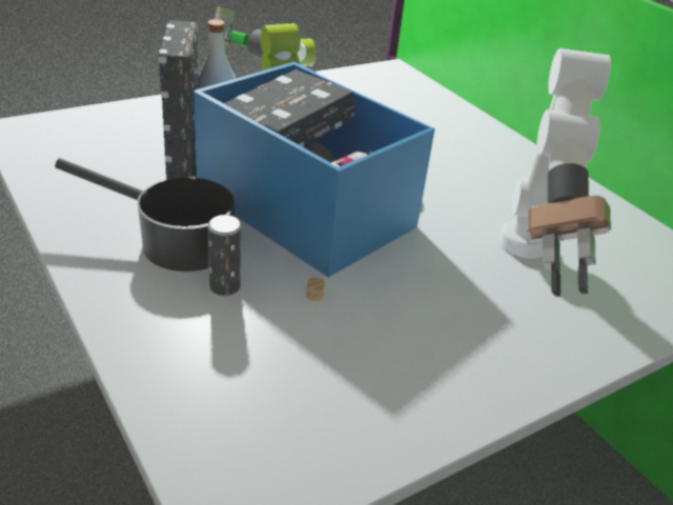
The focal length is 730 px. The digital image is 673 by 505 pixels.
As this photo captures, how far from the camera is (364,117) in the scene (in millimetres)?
1459

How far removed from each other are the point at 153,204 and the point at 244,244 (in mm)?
183

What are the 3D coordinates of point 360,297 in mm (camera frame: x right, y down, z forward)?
(41, 78, 1283)

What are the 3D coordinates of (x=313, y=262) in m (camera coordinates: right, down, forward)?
(-0.041, 0.018, 1.333)

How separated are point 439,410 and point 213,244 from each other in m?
0.44

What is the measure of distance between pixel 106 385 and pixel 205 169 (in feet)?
1.77

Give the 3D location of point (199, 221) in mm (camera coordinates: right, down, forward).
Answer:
(-265, -60, 1423)

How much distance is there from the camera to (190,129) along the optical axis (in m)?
1.46

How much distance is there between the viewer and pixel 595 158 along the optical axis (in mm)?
1686

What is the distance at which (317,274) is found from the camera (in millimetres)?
1326

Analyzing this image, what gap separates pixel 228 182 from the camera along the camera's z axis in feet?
4.68

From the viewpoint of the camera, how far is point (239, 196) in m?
1.42

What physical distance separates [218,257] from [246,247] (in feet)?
0.57

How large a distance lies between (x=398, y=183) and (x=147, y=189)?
45.5 centimetres

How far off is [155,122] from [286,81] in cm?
44.3

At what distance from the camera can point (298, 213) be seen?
4.299ft

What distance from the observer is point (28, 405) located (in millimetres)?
1819

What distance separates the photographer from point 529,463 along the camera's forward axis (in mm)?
1802
